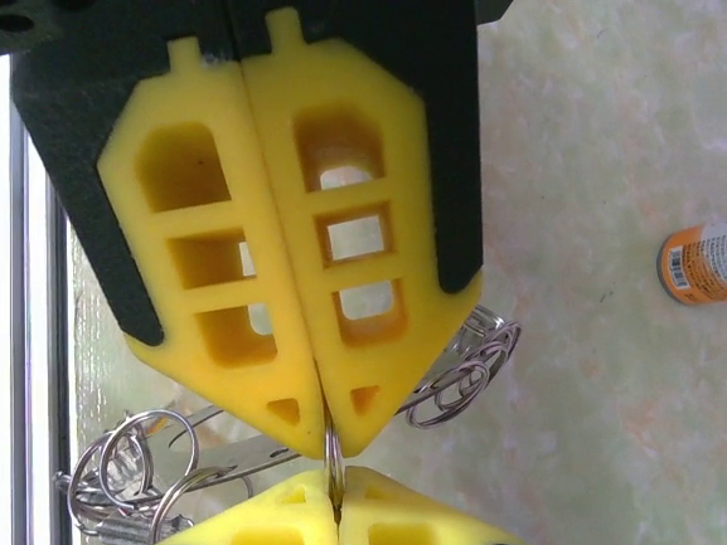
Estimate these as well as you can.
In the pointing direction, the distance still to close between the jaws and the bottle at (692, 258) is 0.223 m.
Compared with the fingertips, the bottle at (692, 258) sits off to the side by 0.230 m right.
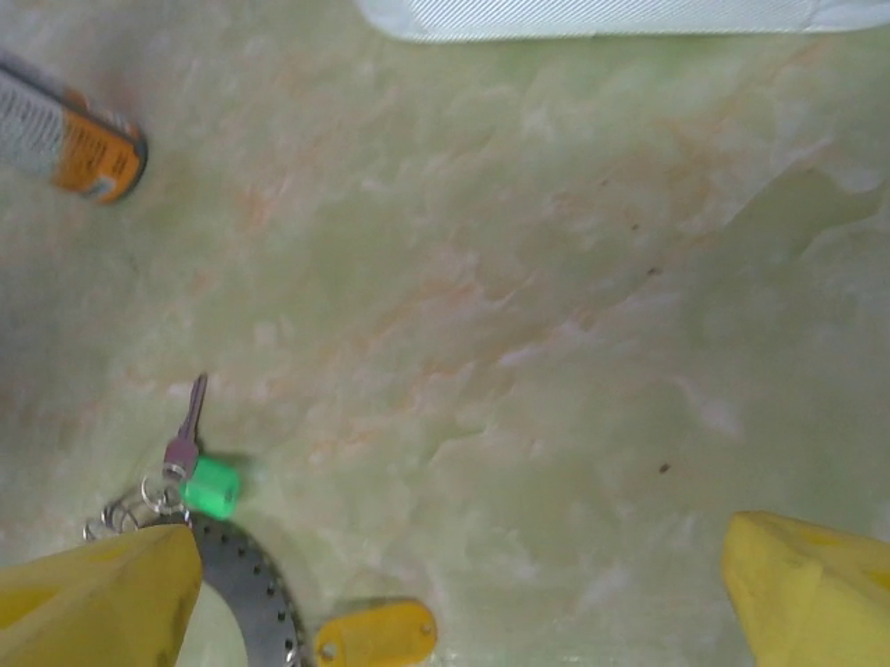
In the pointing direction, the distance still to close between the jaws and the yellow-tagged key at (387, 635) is 0.071 m.
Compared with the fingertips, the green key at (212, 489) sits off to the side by 0.109 m left.
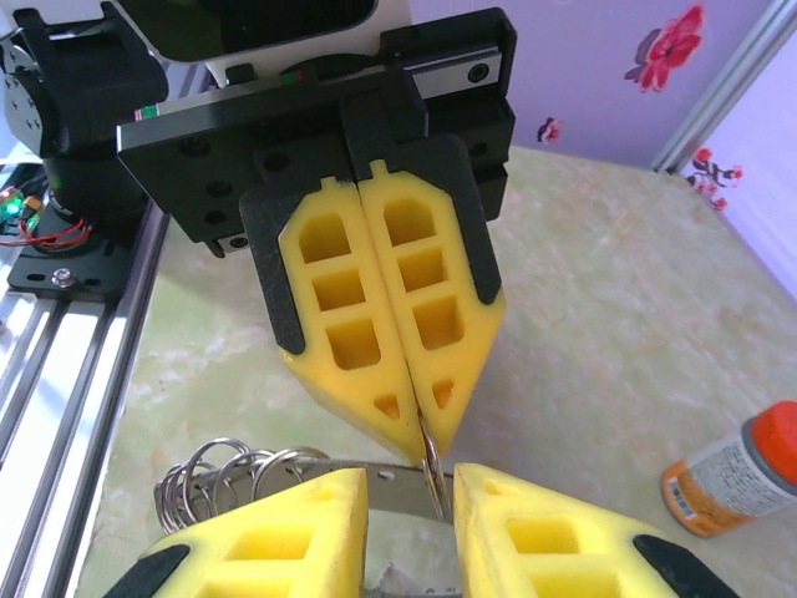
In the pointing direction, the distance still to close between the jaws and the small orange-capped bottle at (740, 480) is 0.158 m.
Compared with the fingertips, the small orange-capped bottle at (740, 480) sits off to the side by 0.212 m right.
